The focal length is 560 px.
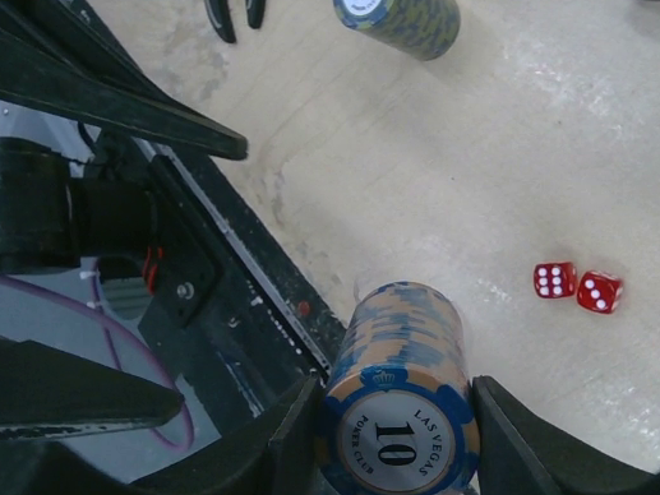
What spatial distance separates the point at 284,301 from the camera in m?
0.41

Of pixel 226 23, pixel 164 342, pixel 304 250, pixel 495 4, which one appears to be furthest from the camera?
pixel 164 342

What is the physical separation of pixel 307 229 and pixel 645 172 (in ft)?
0.73

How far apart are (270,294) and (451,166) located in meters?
0.17

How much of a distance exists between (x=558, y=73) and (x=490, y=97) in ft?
0.13

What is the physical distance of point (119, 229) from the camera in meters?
0.46

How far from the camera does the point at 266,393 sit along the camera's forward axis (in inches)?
16.48

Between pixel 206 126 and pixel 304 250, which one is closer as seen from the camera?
pixel 206 126

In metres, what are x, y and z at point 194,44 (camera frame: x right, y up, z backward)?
(-0.108, 0.165, -0.464)

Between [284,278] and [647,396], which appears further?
[284,278]

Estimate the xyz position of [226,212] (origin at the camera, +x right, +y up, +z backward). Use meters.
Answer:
(-0.079, 0.027, -0.446)

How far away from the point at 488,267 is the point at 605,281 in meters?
0.07

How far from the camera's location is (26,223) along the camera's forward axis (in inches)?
15.27

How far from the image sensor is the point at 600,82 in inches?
10.20

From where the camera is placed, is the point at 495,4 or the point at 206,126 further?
the point at 495,4

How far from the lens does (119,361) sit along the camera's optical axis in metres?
0.54

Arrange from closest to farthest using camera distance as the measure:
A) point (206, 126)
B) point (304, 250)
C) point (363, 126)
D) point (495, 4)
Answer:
point (206, 126), point (495, 4), point (363, 126), point (304, 250)

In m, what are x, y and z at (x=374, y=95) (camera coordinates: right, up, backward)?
(0.029, 0.097, -0.350)

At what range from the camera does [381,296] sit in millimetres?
177

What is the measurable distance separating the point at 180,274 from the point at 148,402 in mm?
311

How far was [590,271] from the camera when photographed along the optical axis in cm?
26.4

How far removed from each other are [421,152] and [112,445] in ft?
1.25

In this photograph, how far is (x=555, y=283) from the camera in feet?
0.86
